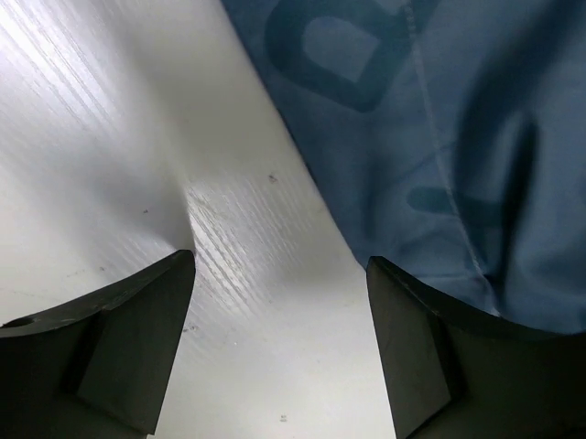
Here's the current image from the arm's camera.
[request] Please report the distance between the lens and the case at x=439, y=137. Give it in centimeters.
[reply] 14.1
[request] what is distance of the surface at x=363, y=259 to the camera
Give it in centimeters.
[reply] 17.2
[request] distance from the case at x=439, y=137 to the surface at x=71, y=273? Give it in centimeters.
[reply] 15.9
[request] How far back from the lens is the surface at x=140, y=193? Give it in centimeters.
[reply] 13.2
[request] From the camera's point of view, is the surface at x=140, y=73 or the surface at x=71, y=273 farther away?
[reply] surface at x=71, y=273
